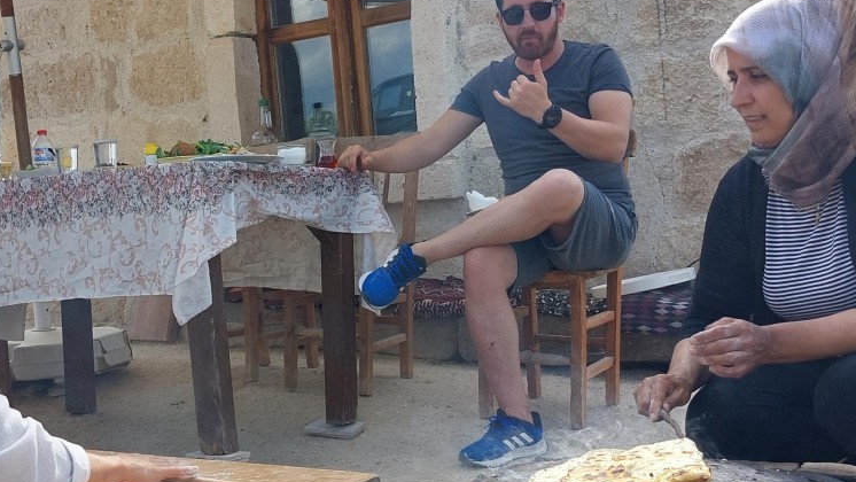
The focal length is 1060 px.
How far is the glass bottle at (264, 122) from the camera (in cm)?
567.6
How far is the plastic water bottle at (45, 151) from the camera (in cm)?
413.3
